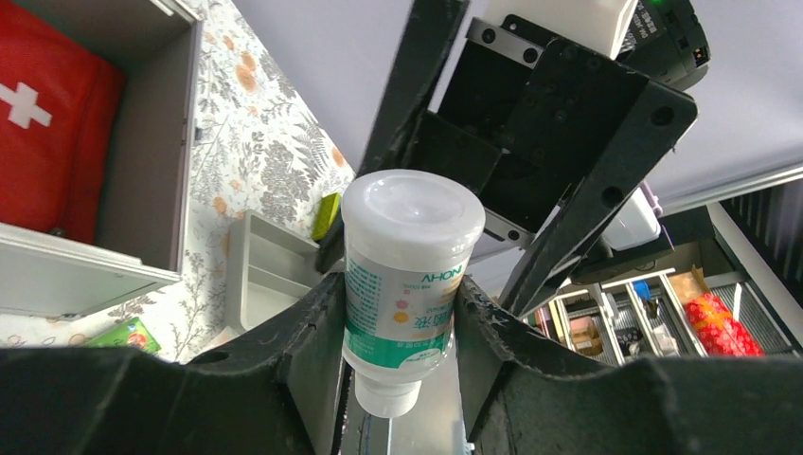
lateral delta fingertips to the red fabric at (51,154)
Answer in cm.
26.2 centimetres to the left
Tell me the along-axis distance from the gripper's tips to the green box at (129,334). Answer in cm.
6.2 centimetres
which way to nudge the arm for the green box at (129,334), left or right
Left
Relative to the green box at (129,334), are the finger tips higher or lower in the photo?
Higher
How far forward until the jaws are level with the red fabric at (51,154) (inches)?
6.2 inches
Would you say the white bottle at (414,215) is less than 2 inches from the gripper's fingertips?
Yep
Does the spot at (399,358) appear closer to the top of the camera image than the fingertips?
Nope
